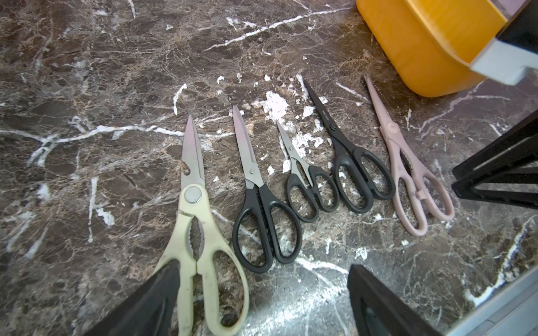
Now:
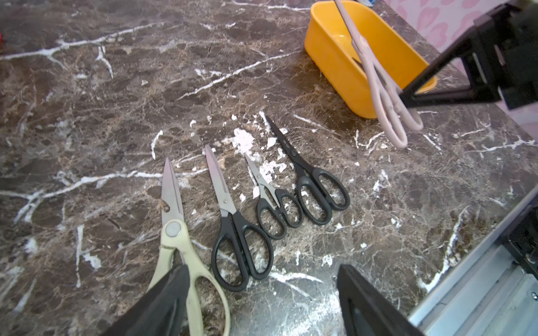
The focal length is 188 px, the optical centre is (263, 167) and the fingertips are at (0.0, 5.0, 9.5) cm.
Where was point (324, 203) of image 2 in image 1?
[365, 189]
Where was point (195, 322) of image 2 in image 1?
[210, 298]
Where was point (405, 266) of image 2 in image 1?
[451, 273]
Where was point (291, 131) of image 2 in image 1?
[332, 101]
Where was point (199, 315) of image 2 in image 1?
[216, 291]
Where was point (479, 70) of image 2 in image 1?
out of view
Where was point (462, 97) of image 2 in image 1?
out of view
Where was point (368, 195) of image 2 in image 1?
[416, 187]
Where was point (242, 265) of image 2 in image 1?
[266, 244]
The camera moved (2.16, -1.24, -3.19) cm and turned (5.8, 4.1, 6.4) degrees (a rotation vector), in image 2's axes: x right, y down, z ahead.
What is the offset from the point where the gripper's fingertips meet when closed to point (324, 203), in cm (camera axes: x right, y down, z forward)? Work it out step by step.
Same point in image 1: (365, 189)
Lens distortion: small
Corrected for the turn = (365, 189) rotated by (-5.8, -4.1, -6.4) degrees = (352, 197)
Disparity in x = 352 − 324 = 28 px
Pixels from centre = 352 − 263 = 89 px
Depth = (focal length × move right − pixels from centre × move ahead) ÷ disparity = (188 × 2.16 − 89 × (-3.19)) ÷ 28 = (406.08 − (-283.91)) ÷ 28 = 689.99 ÷ 28 = 24.6 cm
Right of the camera ≈ 8.1 cm
Down from the camera ≈ 4.5 cm
From the fingertips = (right, down, depth) − fingertips = (8.1, 4.5, 24.6) − (0.0, 5.0, 9.5) = (8.1, -0.5, 15.1) cm
Between the fingers? no
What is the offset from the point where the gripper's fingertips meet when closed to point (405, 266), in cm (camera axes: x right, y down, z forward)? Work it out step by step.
Same point in image 1: (451, 273)
Lens distortion: small
Corrected for the turn = (451, 273) rotated by (-5.8, -4.1, -6.4) degrees = (447, 270)
Disparity in x = 447 − 405 = 42 px
Pixels from centre = 447 − 263 = 184 px
Depth = (focal length × move right − pixels from centre × move ahead) ÷ disparity = (188 × 2.16 − 184 × (-3.19)) ÷ 42 = (406.08 − (-586.96)) ÷ 42 = 993.04 ÷ 42 = 23.6 cm
Right of the camera ≈ 17.9 cm
Down from the camera ≈ 11.8 cm
From the fingertips = (right, down, depth) − fingertips = (17.9, 11.8, 23.6) − (0.0, 5.0, 9.5) = (17.9, 6.8, 14.1) cm
Between the fingers? no
